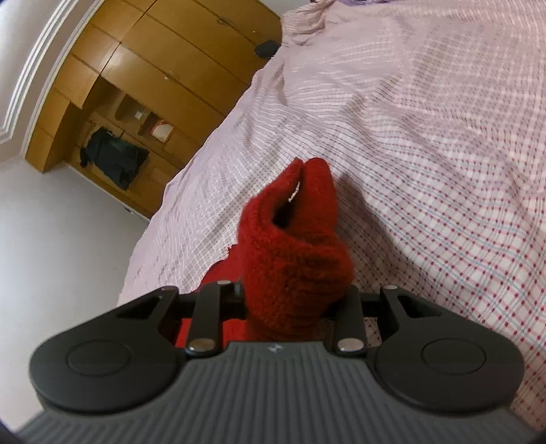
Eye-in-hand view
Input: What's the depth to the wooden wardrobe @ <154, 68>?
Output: 207cm
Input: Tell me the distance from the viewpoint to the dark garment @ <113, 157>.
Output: 271cm
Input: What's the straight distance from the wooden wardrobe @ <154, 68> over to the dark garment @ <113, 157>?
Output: 129cm
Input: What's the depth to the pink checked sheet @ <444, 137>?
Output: 17cm
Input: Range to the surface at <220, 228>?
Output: 41cm
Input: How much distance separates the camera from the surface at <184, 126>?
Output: 243cm
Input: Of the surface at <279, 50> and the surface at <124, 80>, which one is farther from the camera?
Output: the surface at <124, 80>
